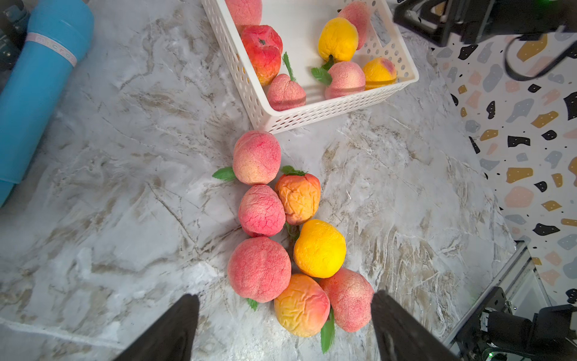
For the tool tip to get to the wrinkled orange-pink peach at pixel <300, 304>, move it 18 millimeters to the right, 126 millimeters down and 87 millimeters forward.
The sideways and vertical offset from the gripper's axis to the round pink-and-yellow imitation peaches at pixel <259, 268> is 28 millimeters to the left and 81 millimeters down.
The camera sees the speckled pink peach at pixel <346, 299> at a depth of 245 millimeters.
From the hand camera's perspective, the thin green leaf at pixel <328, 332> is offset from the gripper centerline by 178 millimeters down.
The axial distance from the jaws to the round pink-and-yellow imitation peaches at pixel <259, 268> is 94 millimeters.
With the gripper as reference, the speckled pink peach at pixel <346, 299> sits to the right.
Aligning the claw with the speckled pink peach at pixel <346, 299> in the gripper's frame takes 74 millimeters to the right and 135 millimeters down.
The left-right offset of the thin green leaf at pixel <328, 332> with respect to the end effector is 53 millimeters to the right.
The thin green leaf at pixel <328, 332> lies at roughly 254 millimeters from the camera.
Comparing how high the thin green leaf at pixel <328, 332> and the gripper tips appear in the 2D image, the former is lower.
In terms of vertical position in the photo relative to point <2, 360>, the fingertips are further up.
